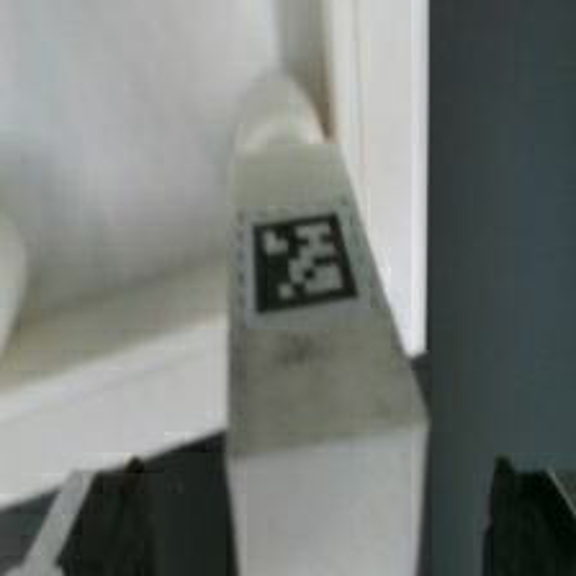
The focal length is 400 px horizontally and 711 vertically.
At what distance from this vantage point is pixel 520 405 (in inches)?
8.20

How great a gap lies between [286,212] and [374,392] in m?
0.04

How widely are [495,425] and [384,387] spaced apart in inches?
6.80

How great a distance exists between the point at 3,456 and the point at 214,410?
0.08m

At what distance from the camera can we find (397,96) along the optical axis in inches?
4.94

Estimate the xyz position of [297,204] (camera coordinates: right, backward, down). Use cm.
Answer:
(0.1, -9.9, -1.1)

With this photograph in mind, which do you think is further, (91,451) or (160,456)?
(160,456)

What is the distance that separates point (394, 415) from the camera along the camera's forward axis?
6.3cm

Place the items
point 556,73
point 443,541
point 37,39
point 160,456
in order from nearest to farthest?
point 37,39 < point 556,73 < point 160,456 < point 443,541

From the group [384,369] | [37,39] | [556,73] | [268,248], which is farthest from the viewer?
[556,73]

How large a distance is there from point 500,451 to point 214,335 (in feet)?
0.52

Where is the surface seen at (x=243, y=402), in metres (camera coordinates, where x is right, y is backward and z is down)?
(-0.008, -0.066, 0.011)

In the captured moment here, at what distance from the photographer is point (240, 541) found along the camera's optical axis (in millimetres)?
66

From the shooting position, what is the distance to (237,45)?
142mm

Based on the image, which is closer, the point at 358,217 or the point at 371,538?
the point at 371,538

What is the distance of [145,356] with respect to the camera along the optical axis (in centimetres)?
14.5

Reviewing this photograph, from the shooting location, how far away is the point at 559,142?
16.9cm

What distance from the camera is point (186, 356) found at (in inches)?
5.76

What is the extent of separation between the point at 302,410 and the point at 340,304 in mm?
18

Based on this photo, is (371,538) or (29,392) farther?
(29,392)

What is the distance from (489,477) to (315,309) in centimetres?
18.4

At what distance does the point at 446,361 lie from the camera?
195mm

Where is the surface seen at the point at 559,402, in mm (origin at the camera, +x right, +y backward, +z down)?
(138, -211, 35)
